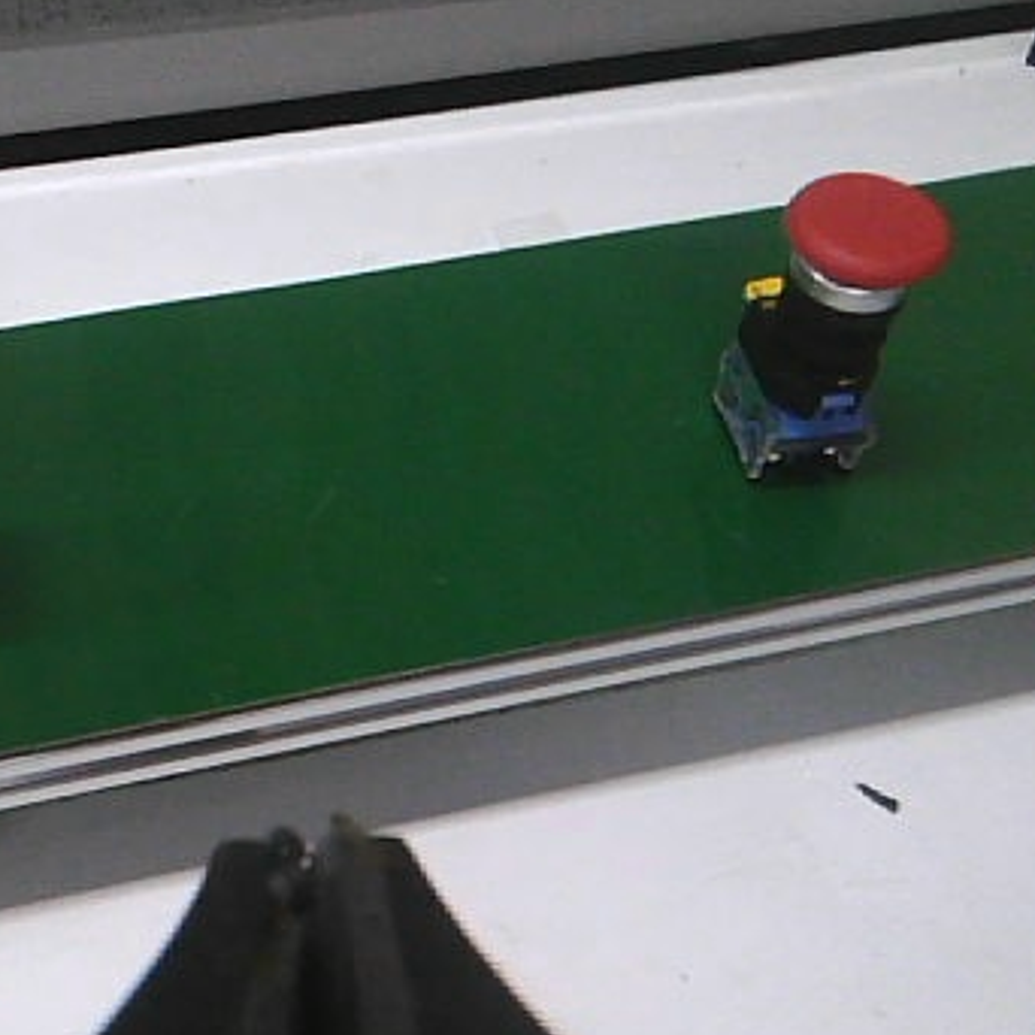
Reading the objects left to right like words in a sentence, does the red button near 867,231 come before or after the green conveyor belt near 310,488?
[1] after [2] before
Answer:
1
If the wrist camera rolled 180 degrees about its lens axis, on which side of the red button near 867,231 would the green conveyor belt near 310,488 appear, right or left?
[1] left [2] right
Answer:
2
